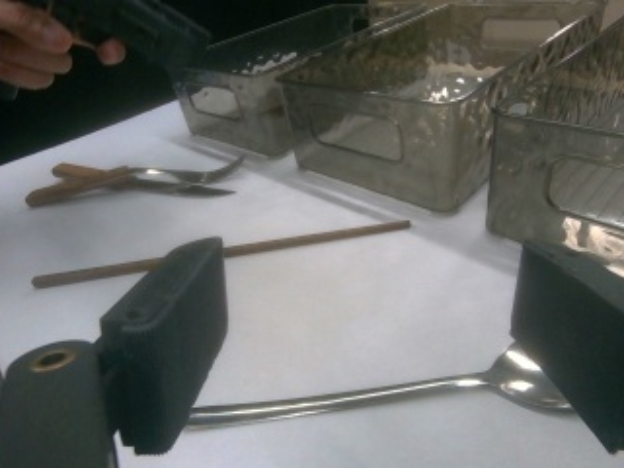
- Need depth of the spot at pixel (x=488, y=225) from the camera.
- 248 millimeters, roughly.
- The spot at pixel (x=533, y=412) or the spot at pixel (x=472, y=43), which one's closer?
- The spot at pixel (x=533, y=412) is the nearer one.
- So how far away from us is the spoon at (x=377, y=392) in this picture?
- Maybe 182 millimeters.
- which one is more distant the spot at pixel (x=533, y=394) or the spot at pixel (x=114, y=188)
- I'd go with the spot at pixel (x=114, y=188).
